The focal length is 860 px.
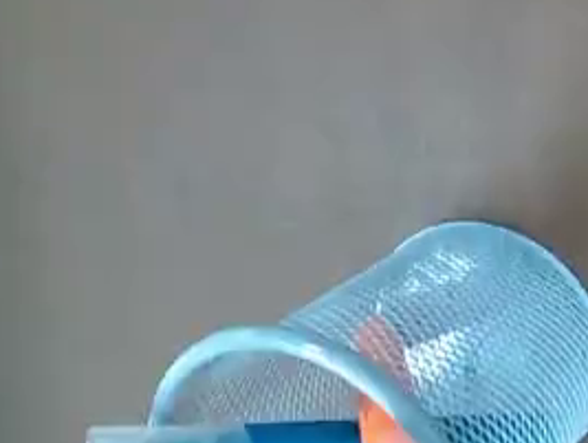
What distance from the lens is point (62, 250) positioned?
0.368 meters

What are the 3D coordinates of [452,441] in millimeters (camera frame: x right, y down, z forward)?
(32, 44, 168)

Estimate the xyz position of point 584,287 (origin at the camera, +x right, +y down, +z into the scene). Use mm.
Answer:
(83, 19, 234)

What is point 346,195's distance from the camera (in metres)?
0.275

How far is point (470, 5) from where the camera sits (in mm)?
232

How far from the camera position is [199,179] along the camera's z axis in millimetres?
312

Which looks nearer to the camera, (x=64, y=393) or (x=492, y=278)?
(x=492, y=278)

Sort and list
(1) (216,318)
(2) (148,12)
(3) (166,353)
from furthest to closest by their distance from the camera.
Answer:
(3) (166,353) > (1) (216,318) > (2) (148,12)

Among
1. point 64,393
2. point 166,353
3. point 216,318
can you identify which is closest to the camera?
point 216,318

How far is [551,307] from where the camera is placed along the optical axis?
220 millimetres

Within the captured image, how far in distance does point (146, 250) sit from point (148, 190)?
0.080 ft

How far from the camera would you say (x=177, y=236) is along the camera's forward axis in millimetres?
326

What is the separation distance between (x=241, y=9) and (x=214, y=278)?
0.322 ft

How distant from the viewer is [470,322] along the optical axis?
0.657ft

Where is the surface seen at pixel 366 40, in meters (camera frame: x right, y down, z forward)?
(0.022, -0.054, 0.255)

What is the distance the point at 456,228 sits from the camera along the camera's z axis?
246mm

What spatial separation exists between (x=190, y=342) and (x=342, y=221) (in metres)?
0.092

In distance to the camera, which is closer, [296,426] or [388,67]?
[296,426]

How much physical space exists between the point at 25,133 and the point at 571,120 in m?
0.227

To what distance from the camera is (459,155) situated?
0.246m

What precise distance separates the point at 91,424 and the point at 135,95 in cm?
15.2

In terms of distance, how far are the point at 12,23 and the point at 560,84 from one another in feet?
0.723

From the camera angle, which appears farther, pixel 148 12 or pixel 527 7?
pixel 148 12
